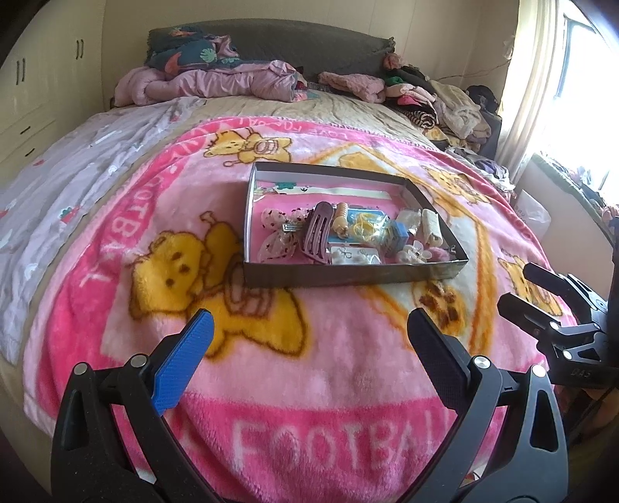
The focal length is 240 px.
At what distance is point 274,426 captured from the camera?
0.156 m

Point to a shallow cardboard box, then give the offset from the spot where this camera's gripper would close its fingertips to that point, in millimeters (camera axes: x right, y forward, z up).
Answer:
(348, 276), offset (43, 123, 4)

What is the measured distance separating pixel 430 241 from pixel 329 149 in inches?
14.54

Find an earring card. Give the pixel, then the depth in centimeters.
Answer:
[354,255], 28.3 centimeters

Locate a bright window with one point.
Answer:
(580,58)

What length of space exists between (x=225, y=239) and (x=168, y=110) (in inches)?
35.05

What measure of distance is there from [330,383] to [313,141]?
57.7cm

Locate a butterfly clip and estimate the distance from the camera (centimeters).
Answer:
(279, 238), 27.8 centimeters

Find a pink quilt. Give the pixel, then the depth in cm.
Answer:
(209,83), 98.5 cm

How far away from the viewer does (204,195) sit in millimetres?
348

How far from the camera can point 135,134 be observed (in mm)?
553

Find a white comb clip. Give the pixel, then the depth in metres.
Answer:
[431,226], 0.324 metres

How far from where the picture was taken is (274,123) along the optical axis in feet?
2.043

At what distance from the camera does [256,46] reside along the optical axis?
54.00 inches

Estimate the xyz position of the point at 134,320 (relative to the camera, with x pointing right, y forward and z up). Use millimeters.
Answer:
(-186, 195, -78)

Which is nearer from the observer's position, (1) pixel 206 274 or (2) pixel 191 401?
(2) pixel 191 401

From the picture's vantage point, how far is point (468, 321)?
258mm

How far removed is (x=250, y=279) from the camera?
0.239 meters

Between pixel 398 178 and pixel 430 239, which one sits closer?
pixel 430 239

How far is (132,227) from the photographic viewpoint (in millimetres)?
283

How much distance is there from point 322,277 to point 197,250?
154mm

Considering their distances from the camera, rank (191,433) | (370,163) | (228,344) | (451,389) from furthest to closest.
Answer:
1. (370,163)
2. (228,344)
3. (191,433)
4. (451,389)

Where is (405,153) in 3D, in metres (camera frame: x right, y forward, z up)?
(0.314, 0.692, 0.307)
